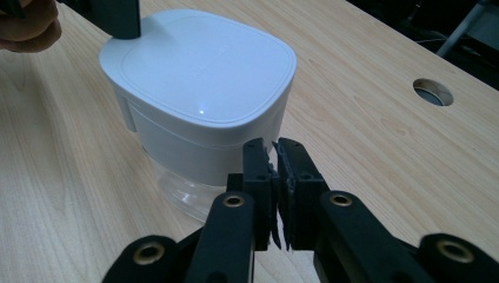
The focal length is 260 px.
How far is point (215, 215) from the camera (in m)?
0.064
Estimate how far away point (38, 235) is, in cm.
17.3
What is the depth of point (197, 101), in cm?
10.7
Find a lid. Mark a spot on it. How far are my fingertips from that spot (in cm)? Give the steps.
Where the fingertips would meet: at (269, 156), depth ≈ 11.2 cm
Lid: at (206, 67), depth ≈ 12.0 cm
Forward = object depth − fingertip depth = 12.0 − 11.2 = 0.8 cm
Right of the fingertips ≈ -2.9 cm
Down from the fingertips ≈ -4.1 cm
Total distance = √(forward² + right² + down²) = √(0.8² + (-2.9)² + (-4.1)²) = 5.1 cm
